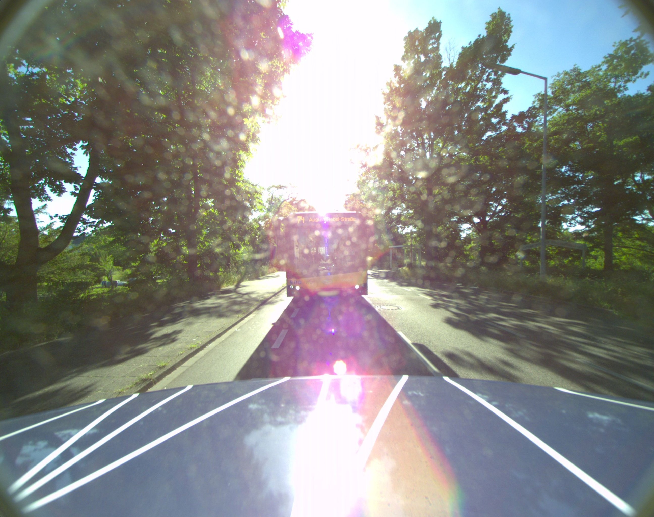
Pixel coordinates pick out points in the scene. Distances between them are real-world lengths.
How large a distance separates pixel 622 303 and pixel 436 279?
784 cm

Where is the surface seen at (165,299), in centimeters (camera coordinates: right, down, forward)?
(-517, 123, 731)

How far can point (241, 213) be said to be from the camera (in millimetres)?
10439

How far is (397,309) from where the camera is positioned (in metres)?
7.19

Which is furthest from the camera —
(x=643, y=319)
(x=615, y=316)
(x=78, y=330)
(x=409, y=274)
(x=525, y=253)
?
(x=525, y=253)

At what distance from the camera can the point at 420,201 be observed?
51.3ft

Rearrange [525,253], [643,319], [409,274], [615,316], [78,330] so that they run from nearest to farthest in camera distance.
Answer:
[78,330] < [643,319] < [615,316] < [409,274] < [525,253]

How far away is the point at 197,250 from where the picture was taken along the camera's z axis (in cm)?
1343

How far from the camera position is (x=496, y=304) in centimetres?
782

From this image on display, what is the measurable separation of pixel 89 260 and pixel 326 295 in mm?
12571

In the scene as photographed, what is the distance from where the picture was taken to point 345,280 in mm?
6925

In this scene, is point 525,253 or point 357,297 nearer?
point 357,297

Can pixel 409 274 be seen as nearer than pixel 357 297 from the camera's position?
No

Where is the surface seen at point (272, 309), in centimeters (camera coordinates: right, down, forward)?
(-181, 156, 749)

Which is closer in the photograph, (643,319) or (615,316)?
(643,319)

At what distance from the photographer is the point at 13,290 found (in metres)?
5.09

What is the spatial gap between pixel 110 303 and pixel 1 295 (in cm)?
178

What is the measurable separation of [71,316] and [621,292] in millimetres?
13854

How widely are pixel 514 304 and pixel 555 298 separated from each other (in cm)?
105

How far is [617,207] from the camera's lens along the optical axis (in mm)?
9494

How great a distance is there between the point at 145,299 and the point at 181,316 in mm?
1934

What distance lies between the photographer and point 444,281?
13389 millimetres

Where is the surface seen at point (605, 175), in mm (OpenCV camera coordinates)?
(12067, -3717, 10002)
